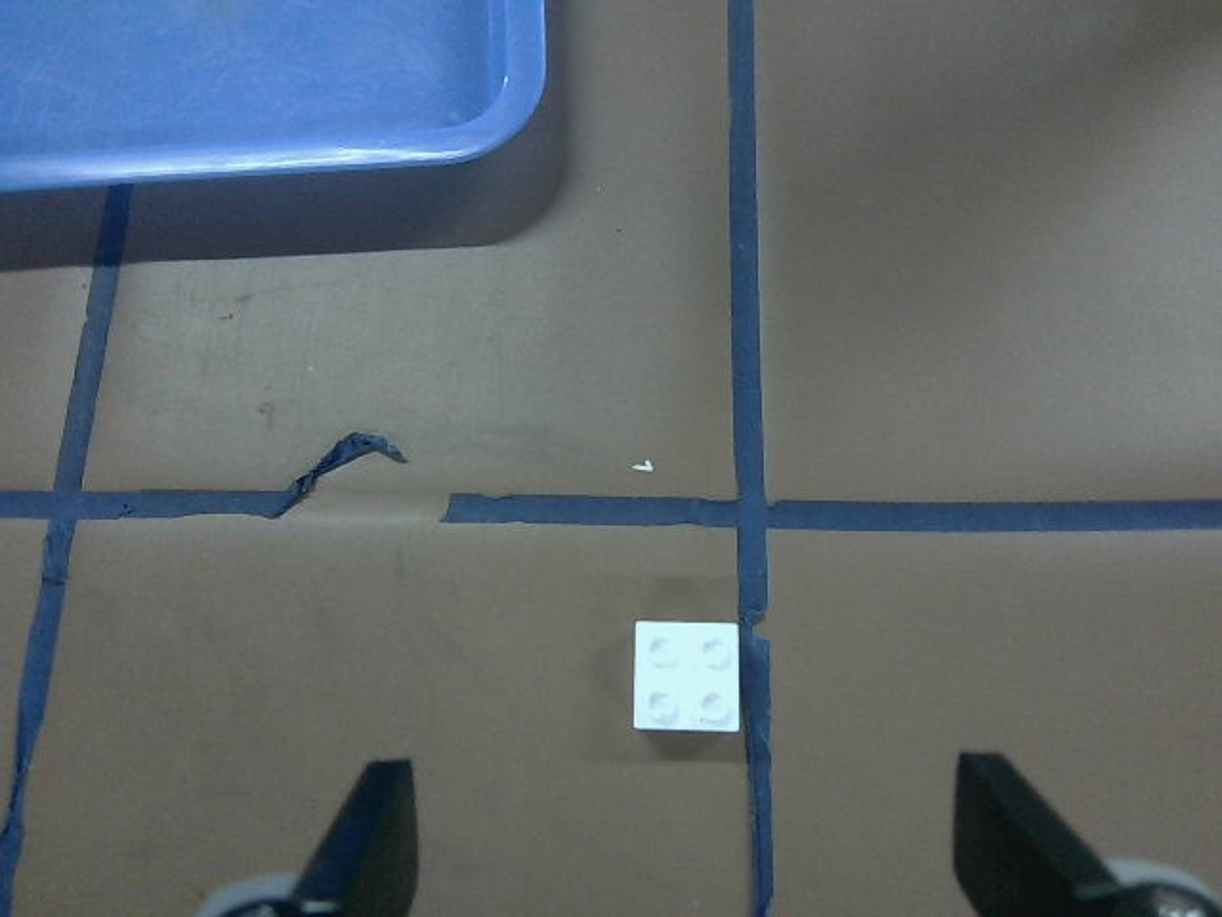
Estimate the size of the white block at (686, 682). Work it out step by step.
True span ≈ 3.1 cm
Opposite edges: (686, 623), (686, 730)
Span in pixels = 730 - 623 = 107 px
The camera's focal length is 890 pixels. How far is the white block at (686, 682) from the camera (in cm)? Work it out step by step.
Distance = focal length · true span / span in pixels = 890 · 3.1 / 107 = 25.8 cm
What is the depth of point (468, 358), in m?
0.318
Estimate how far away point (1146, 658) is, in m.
0.285
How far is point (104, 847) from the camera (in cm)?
28.0
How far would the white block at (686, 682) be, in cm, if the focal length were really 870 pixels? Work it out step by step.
Distance = focal length · true span / span in pixels = 870 · 3.1 / 107 = 25.2 cm
